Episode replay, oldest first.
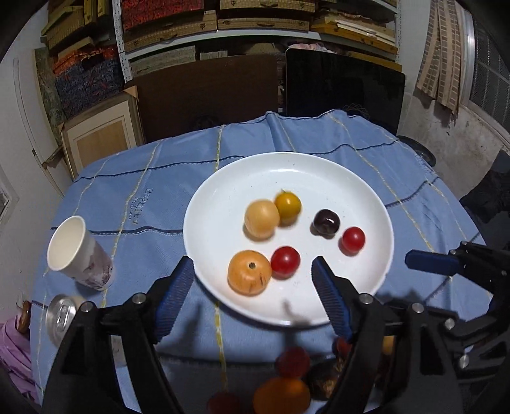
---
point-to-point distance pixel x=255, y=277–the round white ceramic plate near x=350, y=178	8 in.
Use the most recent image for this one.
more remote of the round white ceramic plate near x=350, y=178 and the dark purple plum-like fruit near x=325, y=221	The round white ceramic plate.
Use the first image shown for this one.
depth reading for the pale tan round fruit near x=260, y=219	8 in.
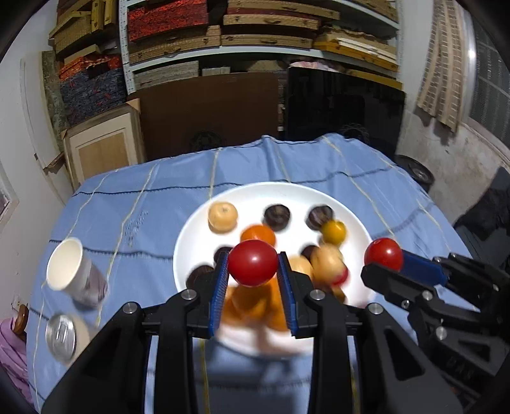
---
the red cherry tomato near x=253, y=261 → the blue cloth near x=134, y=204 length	13 in.
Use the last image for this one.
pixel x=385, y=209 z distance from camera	12 in.
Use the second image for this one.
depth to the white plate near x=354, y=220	10 in.
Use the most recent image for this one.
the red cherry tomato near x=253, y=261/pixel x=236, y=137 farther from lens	Pixel x=236, y=137.
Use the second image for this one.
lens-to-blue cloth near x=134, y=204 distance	13 in.
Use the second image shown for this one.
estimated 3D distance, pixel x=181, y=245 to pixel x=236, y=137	40 in.
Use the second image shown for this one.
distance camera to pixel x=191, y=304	3 in.
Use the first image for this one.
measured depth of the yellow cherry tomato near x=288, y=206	9 in.
